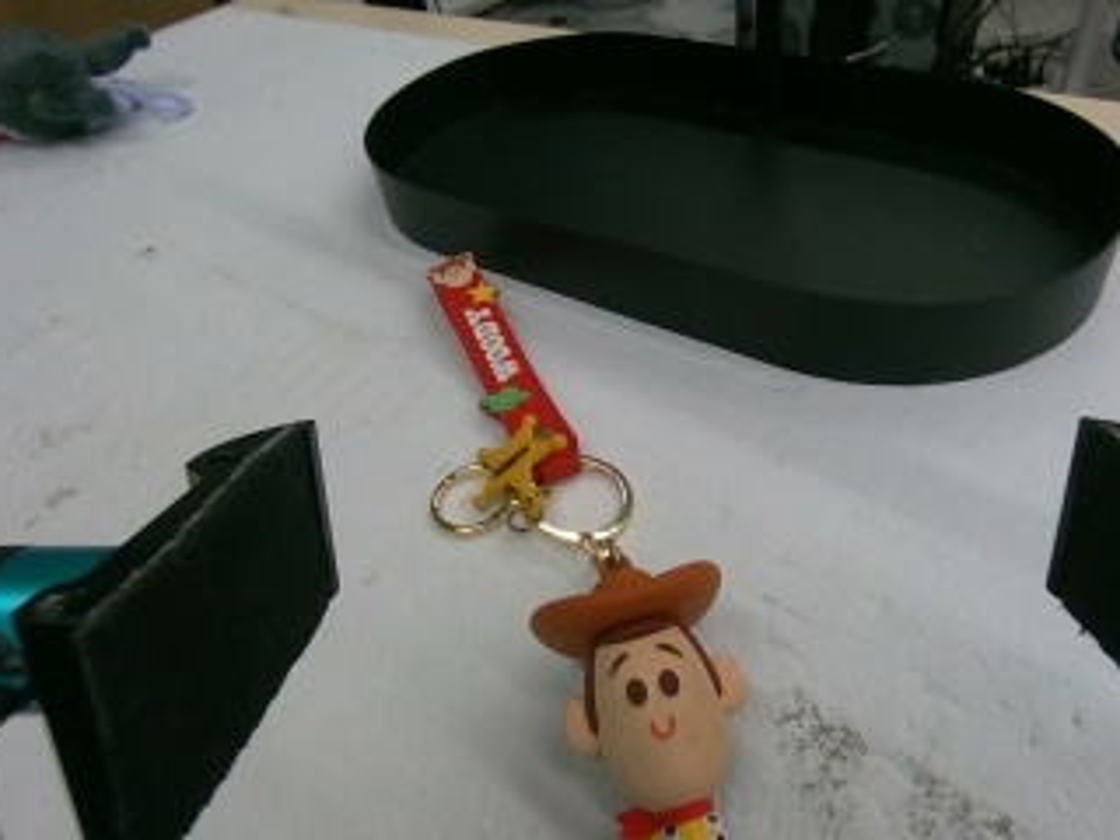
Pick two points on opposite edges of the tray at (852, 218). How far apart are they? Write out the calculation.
Physical size ≈ 28.3 cm
Edges: (370, 153), (1112, 259)
Size in the image = √((1112 − 370)² + (259 − 153)²) = 750 px
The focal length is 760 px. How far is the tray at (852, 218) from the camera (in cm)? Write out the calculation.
Depth = focal length × physical size ÷ size in the image = 760 × 28.3 ÷ 750 = 28.7 cm
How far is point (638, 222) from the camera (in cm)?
29.9
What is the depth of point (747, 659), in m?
0.167
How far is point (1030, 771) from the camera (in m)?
0.144
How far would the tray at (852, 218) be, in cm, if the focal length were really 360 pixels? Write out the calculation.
Depth = focal length × physical size ÷ size in the image = 360 × 28.3 ÷ 750 = 13.6 cm
